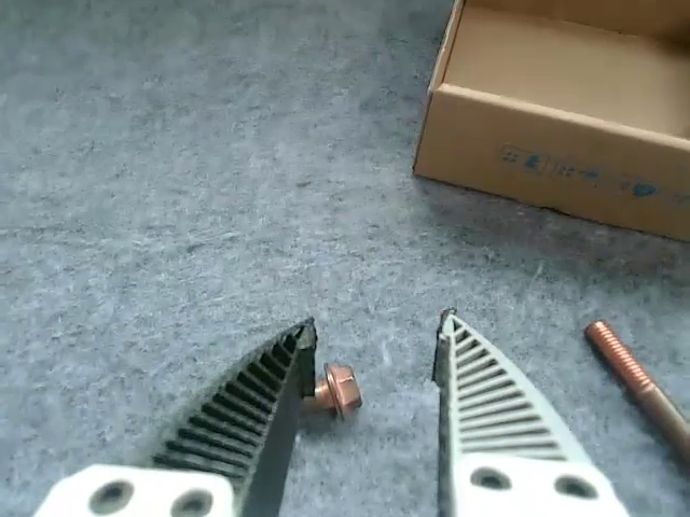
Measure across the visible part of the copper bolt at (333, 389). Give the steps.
True span: about 1.5 cm
Edge pixels: (331, 411), (337, 366)
Apparent span = sqrt((337 - 331)^2 + (411 - 366)^2) = 45 px
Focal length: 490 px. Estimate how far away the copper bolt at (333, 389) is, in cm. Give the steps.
Distance = focal length * true span / apparent span = 490 * 1.5 / 45 = 16.3 cm
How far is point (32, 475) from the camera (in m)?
0.166
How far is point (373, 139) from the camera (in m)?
0.247
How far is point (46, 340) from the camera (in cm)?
19.1
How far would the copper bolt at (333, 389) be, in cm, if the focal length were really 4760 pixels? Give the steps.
Distance = focal length * true span / apparent span = 4760 * 1.5 / 45 = 158.7 cm
